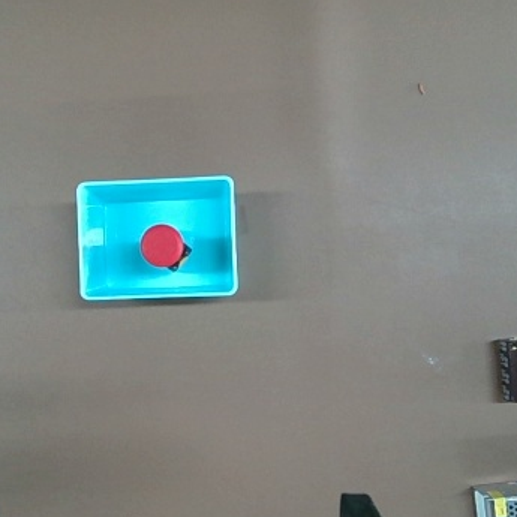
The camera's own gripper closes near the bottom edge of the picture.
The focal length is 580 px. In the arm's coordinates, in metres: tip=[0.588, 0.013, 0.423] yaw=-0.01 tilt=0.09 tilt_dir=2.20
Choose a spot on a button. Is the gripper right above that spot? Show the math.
Button: pixel (161, 243)
Where the gripper would land: (223, 347)
Offset right in the picture ≈ -0.051 m
Offset up in the picture ≈ 0.100 m
Picture right, in the arm's axes = (cos(yaw), sin(yaw)) = (cos(-0.01), sin(-0.01)) = (1.000, -0.010)
Picture up, in the arm's axes = (-sin(yaw), cos(yaw)) = (0.010, 1.000)
Move = offset right × picture right + offset up × picture up = -0.051 × (1.000, -0.010) + 0.100 × (0.010, 1.000) = (-0.050, 0.101) m
Target = tip + move = (0.588, 0.013) + (-0.050, 0.101) = (0.538, 0.114) m
Distance to move = √((-0.050)² + 0.101²) = 0.113 m
Lined up (within 0.02 m)? 0.113 ≥ 0.02, so no
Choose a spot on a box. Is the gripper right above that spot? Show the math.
Box: pixel (216, 195)
Where the gripper would land: (223, 347)
Offset right in the picture ≈ -0.004 m
Offset up in the picture ≈ 0.151 m
Picture right, in the arm's axes = (cos(yaw), sin(yaw)) = (cos(-0.01), sin(-0.01)) = (1.000, -0.010)
Picture up, in the arm's axes = (-sin(yaw), cos(yaw)) = (0.010, 1.000)
Move = offset right × picture right + offset up × picture up = -0.004 × (1.000, -0.010) + 0.151 × (0.010, 1.000) = (-0.002, 0.151) m
Target = tip + move = (0.588, 0.013) + (-0.002, 0.151) = (0.586, 0.164) m
Distance to move = √((-0.002)² + 0.151²) = 0.151 m
Lined up (within 0.02 m)? 0.151 ≥ 0.02, so no
